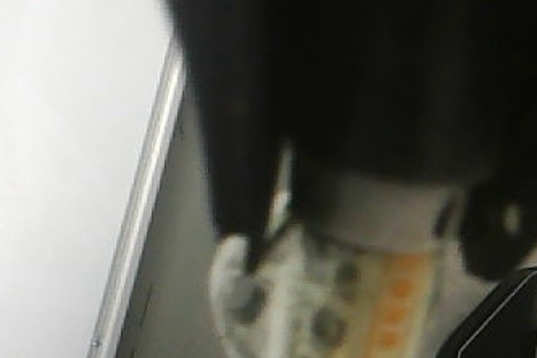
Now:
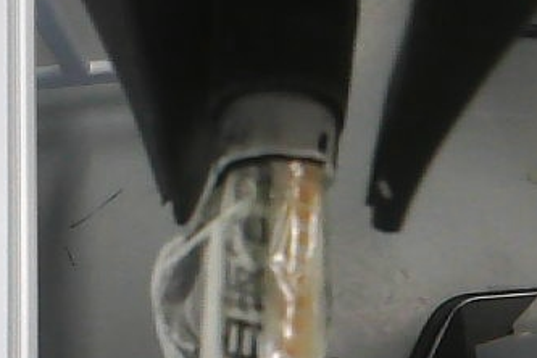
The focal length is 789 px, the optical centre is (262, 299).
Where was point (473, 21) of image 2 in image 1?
on the gripper
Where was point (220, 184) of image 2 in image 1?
moved
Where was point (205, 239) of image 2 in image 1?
moved
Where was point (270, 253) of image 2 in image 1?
moved
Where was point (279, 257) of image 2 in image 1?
moved
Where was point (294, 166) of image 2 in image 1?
moved
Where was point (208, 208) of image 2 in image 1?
moved
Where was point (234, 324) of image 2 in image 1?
moved
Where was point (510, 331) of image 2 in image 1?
out of view
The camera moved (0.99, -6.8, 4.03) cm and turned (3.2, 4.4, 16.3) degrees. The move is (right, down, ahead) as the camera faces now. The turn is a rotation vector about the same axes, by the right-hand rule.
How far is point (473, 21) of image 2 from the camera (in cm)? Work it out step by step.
In image 1: it moves with the camera, so can't triangulate
Depth by eye ~ 9.2 cm
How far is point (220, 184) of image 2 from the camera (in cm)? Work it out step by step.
In image 1: it moved, so can't triangulate
Depth by eye ~ 12.2 cm
